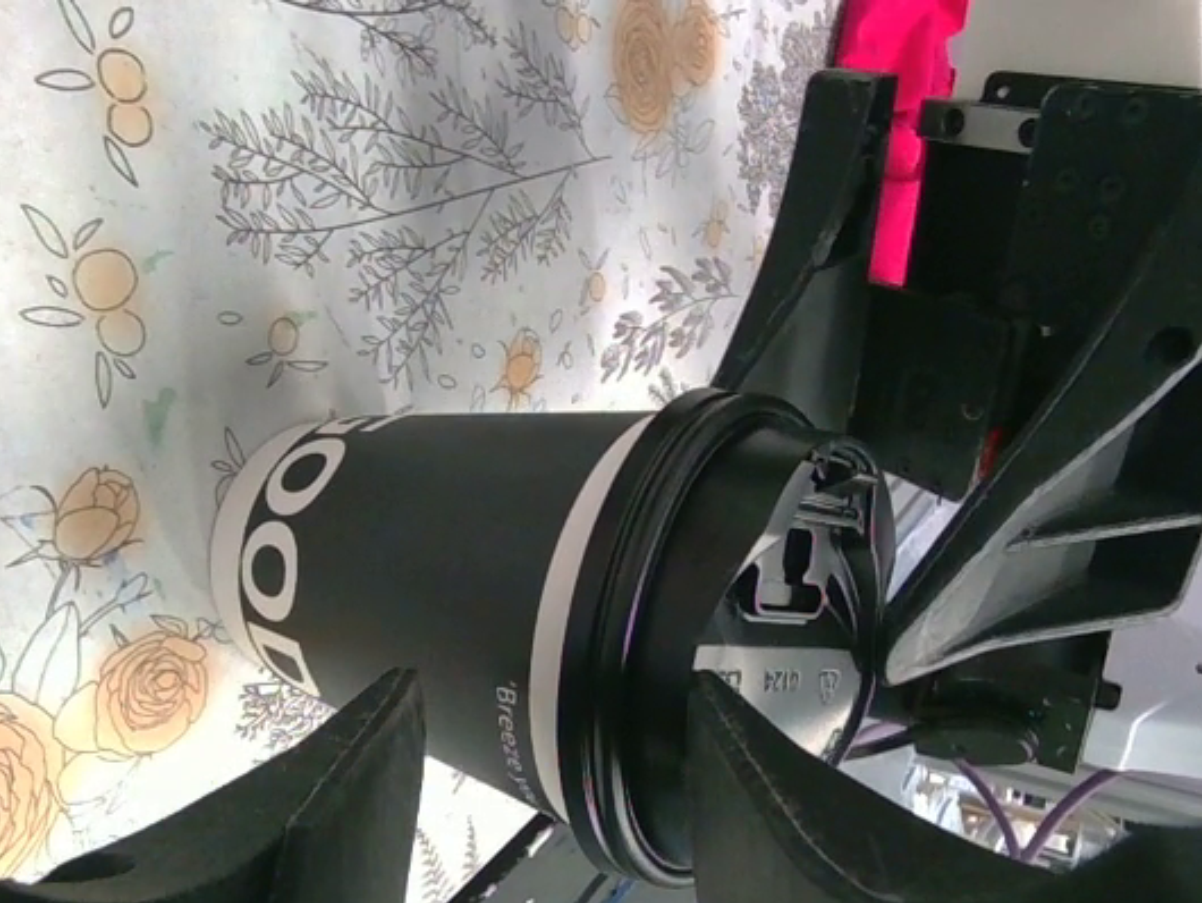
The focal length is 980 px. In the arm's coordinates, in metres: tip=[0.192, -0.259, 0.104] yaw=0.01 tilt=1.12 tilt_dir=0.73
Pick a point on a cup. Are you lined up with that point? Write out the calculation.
Cup: pixel (398, 579)
Going straight down, the gripper lands at: (552, 677)
Gap right in the image: about 0.005 m (measured in the arm's xy plane; from this camera angle, the point appears left of the landing spot)
Gap up in the image: about 0.009 m
Image right, in the arm's axes = (cos(yaw), sin(yaw)) = (cos(0.01), sin(0.01)) = (1.000, 0.010)
Image up, in the arm's axes = (-sin(yaw), cos(yaw)) = (-0.010, 1.000)
Move = gap right * image right + gap up * image up = 0.005 * (1.000, 0.010) + 0.009 * (-0.010, 1.000) = (0.005, 0.009) m
Goal = tip + move = (0.192, -0.259) + (0.005, 0.009) = (0.197, -0.250) m
Length of the move = sqrt(0.005^2 + 0.009^2) = 0.010 m
Lined up (within 0.02 m)? 0.010 < 0.02, so yes
